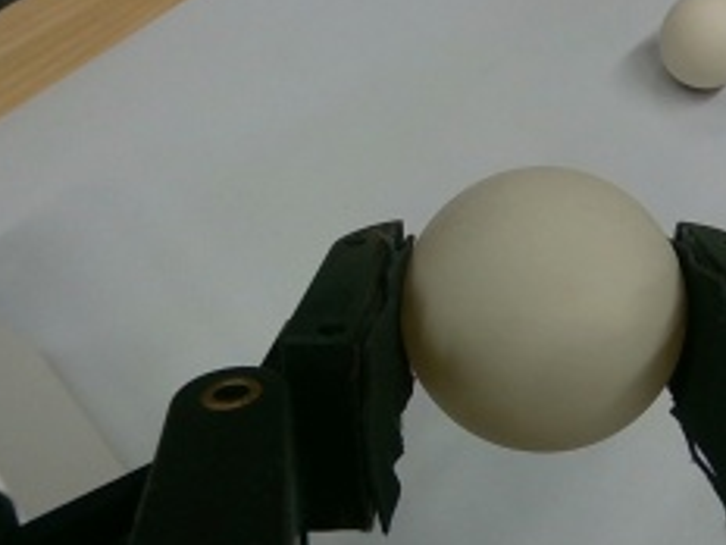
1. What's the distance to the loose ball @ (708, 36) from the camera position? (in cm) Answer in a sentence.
The image puts the loose ball @ (708, 36) at a depth of 24.4 centimeters.
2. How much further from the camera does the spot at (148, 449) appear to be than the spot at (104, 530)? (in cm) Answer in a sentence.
Subtracting the depth of the spot at (104, 530) from that of the spot at (148, 449) gives 17.6 centimeters.
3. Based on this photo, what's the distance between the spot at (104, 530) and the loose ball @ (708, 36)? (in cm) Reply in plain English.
Straight-line distance, the spot at (104, 530) to the loose ball @ (708, 36): 26.2 centimeters.
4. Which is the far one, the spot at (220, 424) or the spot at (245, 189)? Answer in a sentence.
Between the spot at (220, 424) and the spot at (245, 189), the one lying at greater depth is the spot at (245, 189).
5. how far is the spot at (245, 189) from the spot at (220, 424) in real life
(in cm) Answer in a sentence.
The direct distance between the spot at (220, 424) and the spot at (245, 189) works out to 22.9 centimeters.
